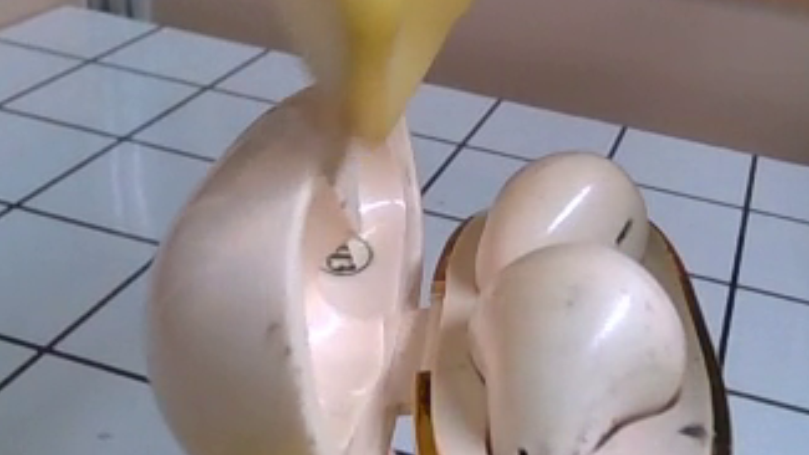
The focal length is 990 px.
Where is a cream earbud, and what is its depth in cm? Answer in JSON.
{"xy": [576, 331], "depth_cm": 6.4}
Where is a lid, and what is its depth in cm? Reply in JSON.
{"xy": [287, 269], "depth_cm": 6.0}
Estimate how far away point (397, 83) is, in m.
0.06
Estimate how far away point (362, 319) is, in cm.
7.5
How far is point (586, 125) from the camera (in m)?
0.75
